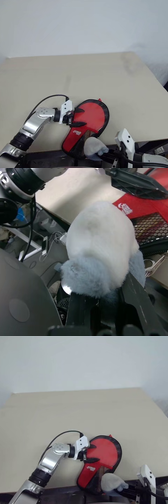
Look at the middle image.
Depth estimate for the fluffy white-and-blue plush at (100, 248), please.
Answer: Approx. 6.6 cm
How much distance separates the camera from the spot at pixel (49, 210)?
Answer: Approx. 38.8 cm
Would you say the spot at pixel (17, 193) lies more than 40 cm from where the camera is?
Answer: No
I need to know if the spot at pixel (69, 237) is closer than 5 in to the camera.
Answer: Yes
